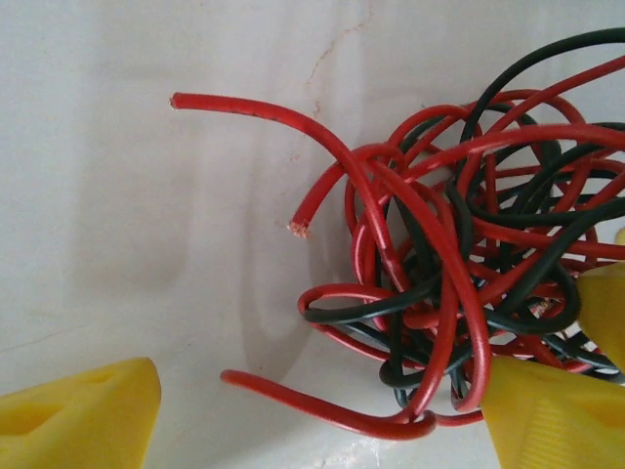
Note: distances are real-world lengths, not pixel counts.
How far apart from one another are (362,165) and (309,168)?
0.036m

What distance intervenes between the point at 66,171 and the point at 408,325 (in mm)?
98

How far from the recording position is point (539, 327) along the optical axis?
0.284 feet

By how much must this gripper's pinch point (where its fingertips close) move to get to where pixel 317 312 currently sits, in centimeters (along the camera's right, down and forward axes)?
(0.0, -1.4, 0.9)

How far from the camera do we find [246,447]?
108 millimetres

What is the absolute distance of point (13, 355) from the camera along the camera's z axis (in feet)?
0.300

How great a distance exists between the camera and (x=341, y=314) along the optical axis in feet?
0.316

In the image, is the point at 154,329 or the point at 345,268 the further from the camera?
the point at 345,268

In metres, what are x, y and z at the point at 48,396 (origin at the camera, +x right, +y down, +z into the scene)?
(-0.051, 0.031, 0.073)

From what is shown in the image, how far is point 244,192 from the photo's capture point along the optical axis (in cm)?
11.6

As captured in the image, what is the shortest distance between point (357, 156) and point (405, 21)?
88 mm

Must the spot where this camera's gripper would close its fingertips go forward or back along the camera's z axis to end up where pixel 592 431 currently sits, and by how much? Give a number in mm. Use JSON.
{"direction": "back", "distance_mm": 34}

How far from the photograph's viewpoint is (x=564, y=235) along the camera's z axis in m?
0.085

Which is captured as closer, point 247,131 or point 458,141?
point 247,131

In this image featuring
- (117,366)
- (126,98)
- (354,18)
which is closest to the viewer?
(117,366)

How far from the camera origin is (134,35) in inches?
4.30

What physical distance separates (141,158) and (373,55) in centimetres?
8.8

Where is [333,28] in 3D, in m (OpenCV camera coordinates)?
(0.007, -0.072, 0.133)

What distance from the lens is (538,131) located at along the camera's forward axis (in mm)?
85

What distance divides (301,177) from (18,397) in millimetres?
88

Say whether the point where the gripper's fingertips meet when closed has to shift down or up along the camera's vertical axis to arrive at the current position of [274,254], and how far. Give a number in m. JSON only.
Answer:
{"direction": "up", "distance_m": 0.029}

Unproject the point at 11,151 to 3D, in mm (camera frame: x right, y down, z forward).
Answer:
(-76, -21, 96)

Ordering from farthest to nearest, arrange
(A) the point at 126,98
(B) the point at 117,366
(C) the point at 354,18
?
(C) the point at 354,18
(A) the point at 126,98
(B) the point at 117,366

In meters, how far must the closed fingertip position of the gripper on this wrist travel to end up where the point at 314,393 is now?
0.027

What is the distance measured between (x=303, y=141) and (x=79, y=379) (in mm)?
88

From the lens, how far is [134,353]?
101mm
